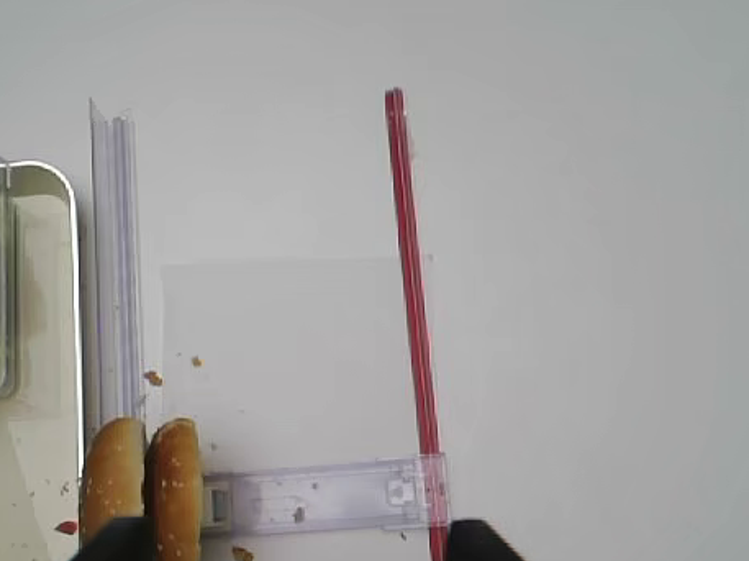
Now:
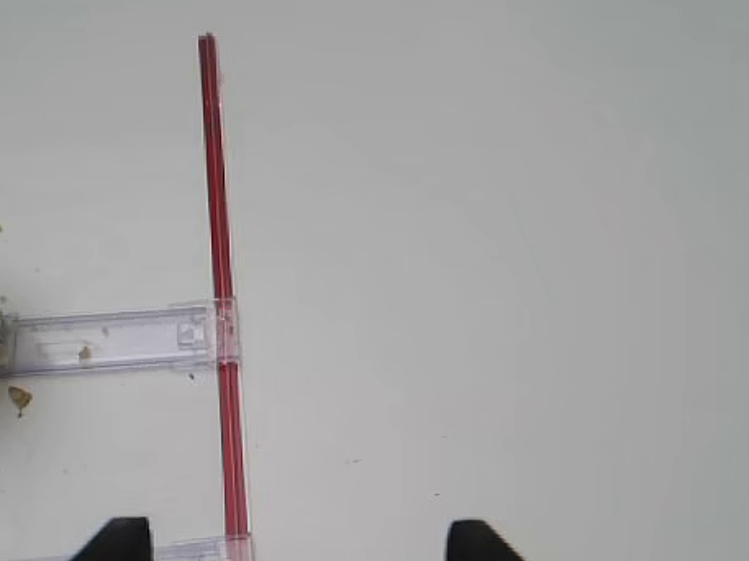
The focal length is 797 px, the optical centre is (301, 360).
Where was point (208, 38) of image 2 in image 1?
[396, 93]
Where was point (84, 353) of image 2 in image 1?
[298, 514]
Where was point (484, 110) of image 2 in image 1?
[724, 181]
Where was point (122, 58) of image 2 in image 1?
[299, 126]
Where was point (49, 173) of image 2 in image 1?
[239, 290]
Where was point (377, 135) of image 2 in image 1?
[593, 223]
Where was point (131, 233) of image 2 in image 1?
[329, 366]
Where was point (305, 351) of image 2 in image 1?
[516, 510]
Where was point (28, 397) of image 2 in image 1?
[251, 557]
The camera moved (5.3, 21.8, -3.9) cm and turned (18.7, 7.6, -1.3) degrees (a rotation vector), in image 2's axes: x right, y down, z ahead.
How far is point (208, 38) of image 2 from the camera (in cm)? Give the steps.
Match in image 1: (396, 93)
Lens distortion: small
Without the rotation = (396, 93) rotated by (-18.7, -7.6, 1.3) degrees = (290, 365)
Shift in y = 365 - 38 = 327 px
Pixels from centre = 365 - 360 = 5 px
Depth = (focal length · move down - pixels from centre · move ahead) / shift = (797 · 21.8 - 5 · (-3.9)) / 327 = (17374.6 - (-19.5)) / 327 = 17394.1 / 327 = 53.2 cm
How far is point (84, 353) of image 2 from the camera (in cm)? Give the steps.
Match in image 1: (298, 514)
Lens distortion: small
Without the rotation = (298, 514) rotated by (-18.7, -7.6, 1.3) degrees = (176, 816)
Shift in y = 816 - 353 = 463 px
Pixels from centre = 816 - 360 = 456 px
Depth = (focal length · move down - pixels from centre · move ahead) / shift = (797 · 21.8 - 456 · (-3.9)) / 463 = (17374.6 - (-1778.4)) / 463 = 19153 / 463 = 41.4 cm
